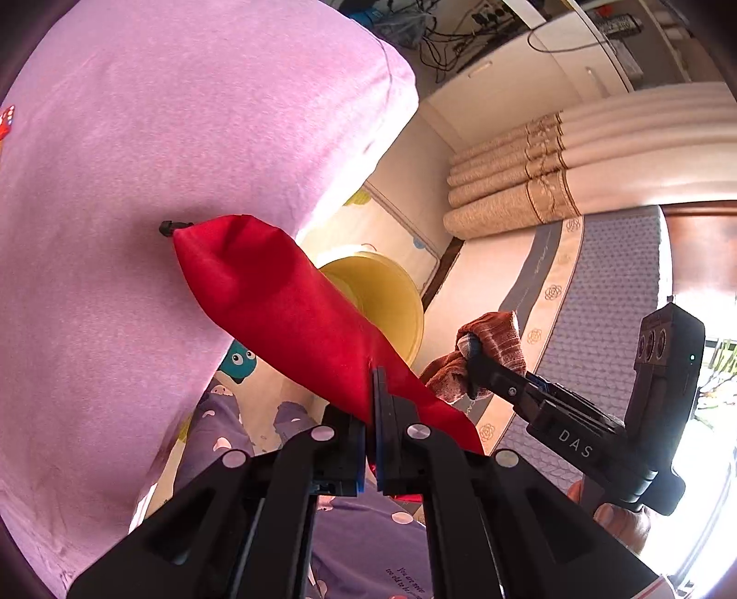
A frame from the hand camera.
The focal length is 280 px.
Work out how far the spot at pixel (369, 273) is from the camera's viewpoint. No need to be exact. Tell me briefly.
About 630 millimeters.

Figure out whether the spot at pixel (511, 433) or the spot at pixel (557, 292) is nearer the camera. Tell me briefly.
The spot at pixel (511, 433), by the look of it.

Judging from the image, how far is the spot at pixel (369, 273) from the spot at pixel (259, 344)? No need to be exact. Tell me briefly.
Around 533 millimeters.

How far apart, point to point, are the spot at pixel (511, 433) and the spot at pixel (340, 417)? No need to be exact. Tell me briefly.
Around 447 millimeters.

